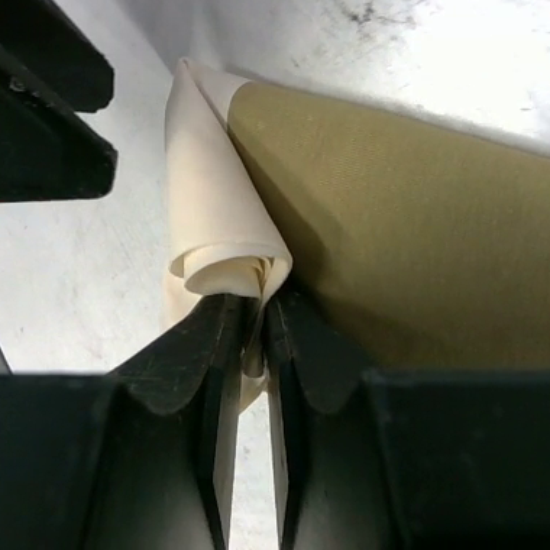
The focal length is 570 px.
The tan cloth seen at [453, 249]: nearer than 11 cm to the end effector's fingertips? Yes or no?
Yes.
